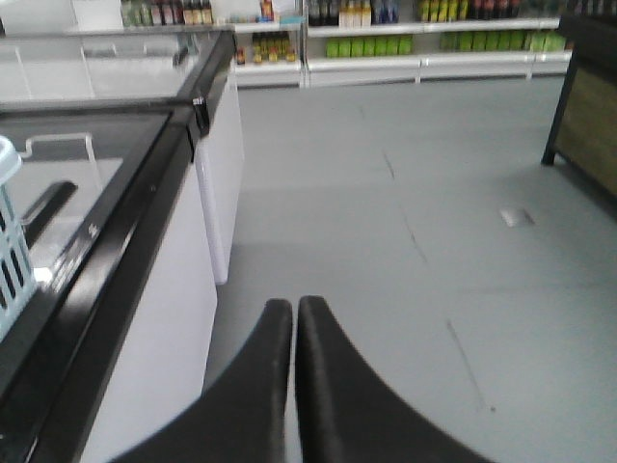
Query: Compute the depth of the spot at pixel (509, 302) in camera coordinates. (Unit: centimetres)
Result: The depth is 159.4 cm.
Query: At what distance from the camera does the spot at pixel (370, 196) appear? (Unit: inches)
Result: 88.2 in from the camera.
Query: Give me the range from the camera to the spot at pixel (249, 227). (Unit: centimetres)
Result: Estimated at 203.8 cm.
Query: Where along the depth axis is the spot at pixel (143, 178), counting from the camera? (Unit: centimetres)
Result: Looks like 66.6 cm.
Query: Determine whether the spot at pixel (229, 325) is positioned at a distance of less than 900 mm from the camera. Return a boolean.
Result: False
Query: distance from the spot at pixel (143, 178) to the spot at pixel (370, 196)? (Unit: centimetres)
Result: They're about 167.2 cm apart.
